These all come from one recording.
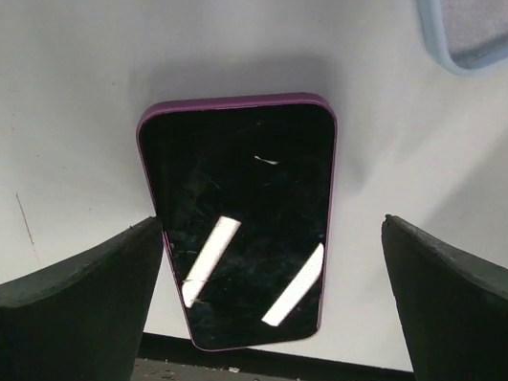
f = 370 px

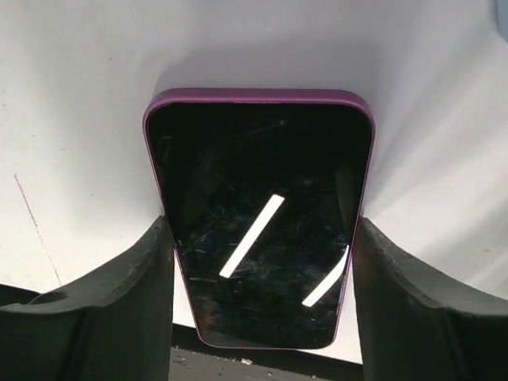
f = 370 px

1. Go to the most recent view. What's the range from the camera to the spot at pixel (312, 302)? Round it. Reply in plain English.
Roughly 17 centimetres.
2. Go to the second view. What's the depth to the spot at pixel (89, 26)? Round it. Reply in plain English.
Somewhere near 10 centimetres.
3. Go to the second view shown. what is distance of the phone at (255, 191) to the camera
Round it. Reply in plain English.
Looks like 13 centimetres.
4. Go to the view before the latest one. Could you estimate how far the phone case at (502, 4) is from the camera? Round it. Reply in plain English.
The phone case at (502, 4) sits about 12 centimetres away.
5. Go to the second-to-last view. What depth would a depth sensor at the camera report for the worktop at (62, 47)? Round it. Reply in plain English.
It's about 12 centimetres away.
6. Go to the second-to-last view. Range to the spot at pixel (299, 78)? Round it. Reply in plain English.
About 13 centimetres.
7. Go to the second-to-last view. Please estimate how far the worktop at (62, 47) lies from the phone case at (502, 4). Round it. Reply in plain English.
That's roughly 15 centimetres.
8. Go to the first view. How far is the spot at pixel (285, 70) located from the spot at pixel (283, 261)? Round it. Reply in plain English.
Just about 9 centimetres.
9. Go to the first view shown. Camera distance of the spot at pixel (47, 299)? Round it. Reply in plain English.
8 centimetres, roughly.
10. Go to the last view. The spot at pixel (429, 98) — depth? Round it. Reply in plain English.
I'd say 11 centimetres.
